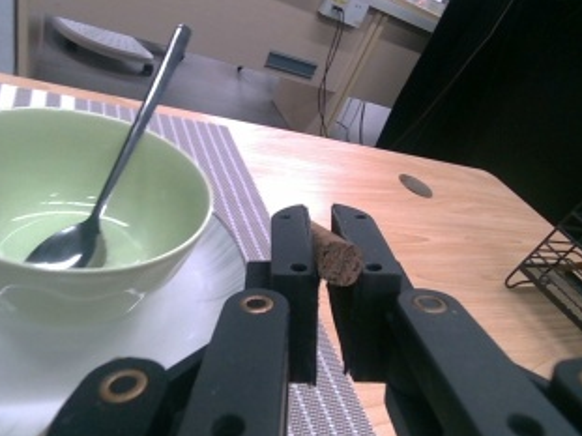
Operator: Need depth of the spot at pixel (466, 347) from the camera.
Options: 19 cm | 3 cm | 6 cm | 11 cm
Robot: 6 cm
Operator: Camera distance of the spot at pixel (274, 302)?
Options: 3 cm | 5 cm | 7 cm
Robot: 7 cm
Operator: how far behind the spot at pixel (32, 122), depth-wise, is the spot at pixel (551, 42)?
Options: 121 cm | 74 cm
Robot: 121 cm
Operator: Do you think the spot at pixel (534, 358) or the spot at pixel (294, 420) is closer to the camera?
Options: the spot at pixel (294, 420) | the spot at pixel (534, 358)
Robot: the spot at pixel (294, 420)
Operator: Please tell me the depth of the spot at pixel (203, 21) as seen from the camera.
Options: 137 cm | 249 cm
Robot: 137 cm
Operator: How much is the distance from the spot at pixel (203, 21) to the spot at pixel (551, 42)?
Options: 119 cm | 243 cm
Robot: 119 cm
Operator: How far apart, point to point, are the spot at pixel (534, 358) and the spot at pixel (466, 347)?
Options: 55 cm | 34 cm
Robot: 34 cm
